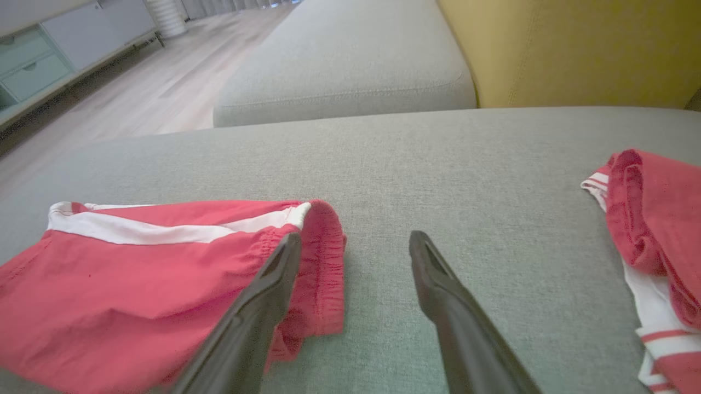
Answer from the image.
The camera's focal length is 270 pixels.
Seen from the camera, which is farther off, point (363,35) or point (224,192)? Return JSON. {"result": "point (363,35)"}
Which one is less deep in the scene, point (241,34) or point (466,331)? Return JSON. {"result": "point (466,331)"}
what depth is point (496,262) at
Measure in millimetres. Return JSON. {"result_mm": 187}
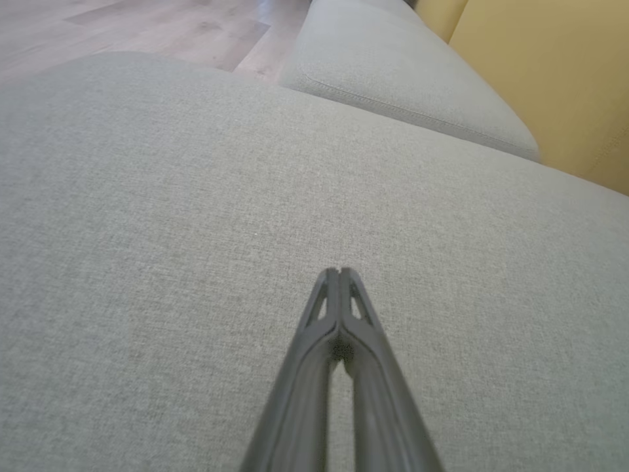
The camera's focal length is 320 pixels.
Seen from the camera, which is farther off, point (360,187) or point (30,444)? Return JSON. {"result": "point (360,187)"}
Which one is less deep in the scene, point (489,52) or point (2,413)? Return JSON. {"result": "point (2,413)"}
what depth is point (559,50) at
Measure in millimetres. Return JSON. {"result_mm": 709}
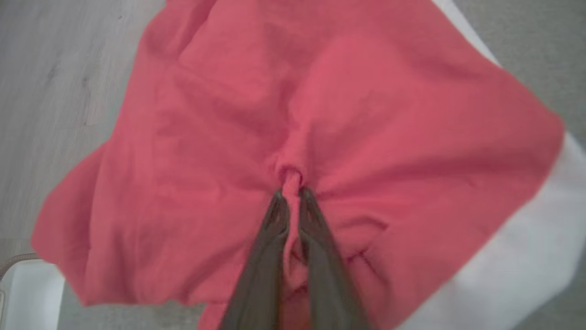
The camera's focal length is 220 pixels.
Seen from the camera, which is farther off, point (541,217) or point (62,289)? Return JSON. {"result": "point (62,289)"}
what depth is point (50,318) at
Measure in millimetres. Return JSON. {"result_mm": 122}
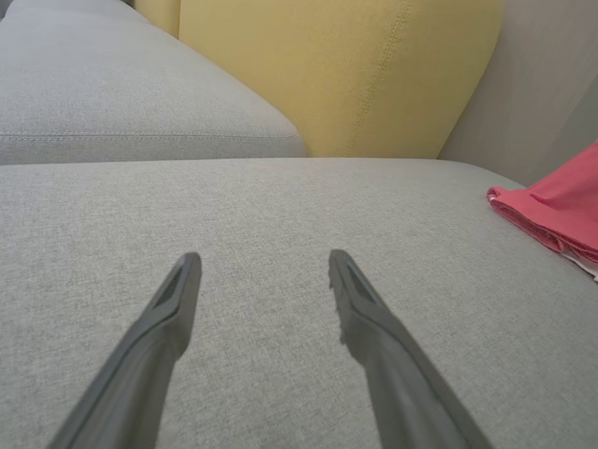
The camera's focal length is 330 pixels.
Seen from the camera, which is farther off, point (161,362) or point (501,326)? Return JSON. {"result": "point (501,326)"}
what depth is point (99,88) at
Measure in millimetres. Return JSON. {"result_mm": 461}
